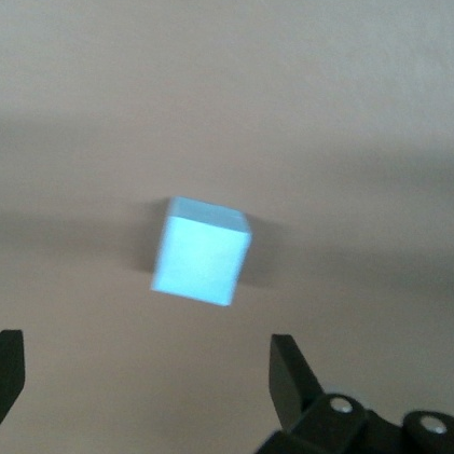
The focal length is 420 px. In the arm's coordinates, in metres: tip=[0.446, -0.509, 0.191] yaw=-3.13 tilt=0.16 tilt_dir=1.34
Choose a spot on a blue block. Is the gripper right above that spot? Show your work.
Blue block: pixel (205, 241)
Spot straight below the gripper: (166, 242)
Error right in the picture ≈ 0.028 m
Error up in the picture ≈ 0.002 m
Picture right, in the arm's axes = (cos(yaw), sin(yaw)) = (cos(-3.13), sin(-3.13)) = (-1.000, -0.012)
Picture up, in the arm's axes = (-sin(yaw), cos(yaw)) = (0.012, -1.000)
Move = error right * picture right + error up * picture up = 0.028 * (-1.000, -0.012) + 0.002 * (0.012, -1.000) = (-0.028, -0.002) m
Goal = tip + move = (0.446, -0.509) + (-0.028, -0.002) = (0.418, -0.511) m
Length of the move = sqrt((-0.028)^2 + (-0.002)^2) = 0.028 m
Lined up (within 0.02 m)? 0.028 >= 0.02, so no
